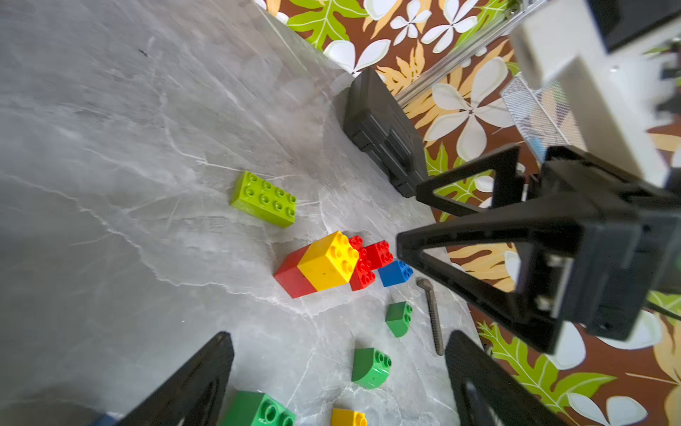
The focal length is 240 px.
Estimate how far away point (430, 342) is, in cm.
42.0
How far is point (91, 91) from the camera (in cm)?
17.9
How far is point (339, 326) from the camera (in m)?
0.279
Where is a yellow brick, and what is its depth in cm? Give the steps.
Position in the image: (327, 263)
Edge pixels: (308, 280), (350, 246)
Size in the image = sqrt((350 - 308)**2 + (280 - 246)**2) = 54 px
Actual size ~ 4.8 cm
Distance = focal length * actual size / size in the image = 240 * 4.8 / 54 = 21.3 cm
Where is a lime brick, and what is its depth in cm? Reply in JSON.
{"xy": [259, 198], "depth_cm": 23.4}
